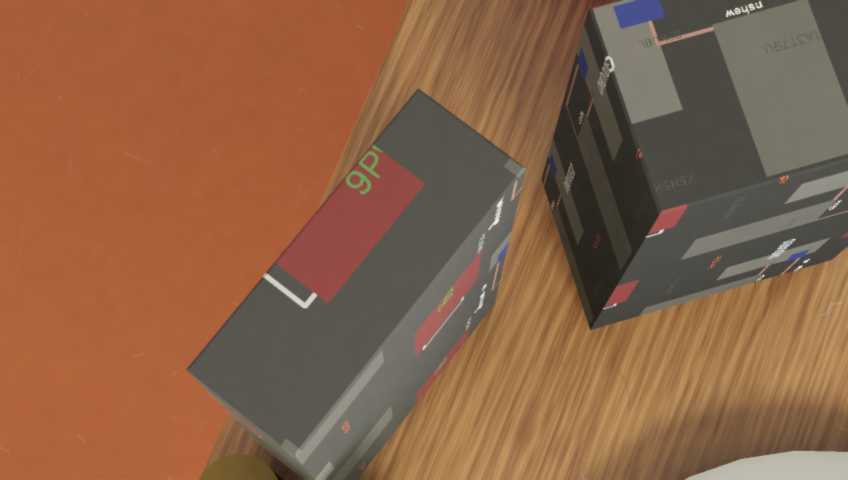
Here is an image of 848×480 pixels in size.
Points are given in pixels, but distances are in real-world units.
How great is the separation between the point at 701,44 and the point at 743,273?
0.155 meters

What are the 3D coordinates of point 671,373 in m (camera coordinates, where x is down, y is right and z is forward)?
(0.051, 0.094, 0.582)

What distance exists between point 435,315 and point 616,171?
0.226 feet

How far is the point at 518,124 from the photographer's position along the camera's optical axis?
23.85 inches

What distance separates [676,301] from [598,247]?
0.240 feet

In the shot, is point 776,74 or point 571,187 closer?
point 776,74

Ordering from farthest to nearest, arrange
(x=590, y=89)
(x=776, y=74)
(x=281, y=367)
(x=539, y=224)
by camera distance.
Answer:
1. (x=539, y=224)
2. (x=590, y=89)
3. (x=776, y=74)
4. (x=281, y=367)

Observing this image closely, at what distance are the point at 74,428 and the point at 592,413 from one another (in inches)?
39.03

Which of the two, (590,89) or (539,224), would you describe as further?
(539,224)

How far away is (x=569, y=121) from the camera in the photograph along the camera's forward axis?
1.660 ft

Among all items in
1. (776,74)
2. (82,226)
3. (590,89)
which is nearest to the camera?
(776,74)

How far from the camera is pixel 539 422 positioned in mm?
578

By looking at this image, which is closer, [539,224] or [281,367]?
[281,367]

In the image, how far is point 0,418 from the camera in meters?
1.480

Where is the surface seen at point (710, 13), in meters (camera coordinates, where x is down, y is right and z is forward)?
(-0.063, 0.080, 0.427)

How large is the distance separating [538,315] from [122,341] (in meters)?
0.974

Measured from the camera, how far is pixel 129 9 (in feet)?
5.181

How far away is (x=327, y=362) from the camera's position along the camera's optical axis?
39.2 centimetres

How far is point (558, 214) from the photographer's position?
582 millimetres

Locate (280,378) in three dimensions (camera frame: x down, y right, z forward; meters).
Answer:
(0.035, -0.037, 0.391)

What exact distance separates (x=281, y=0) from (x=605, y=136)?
116.5 cm

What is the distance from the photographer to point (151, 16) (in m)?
1.577

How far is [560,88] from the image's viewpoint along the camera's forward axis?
0.609 m
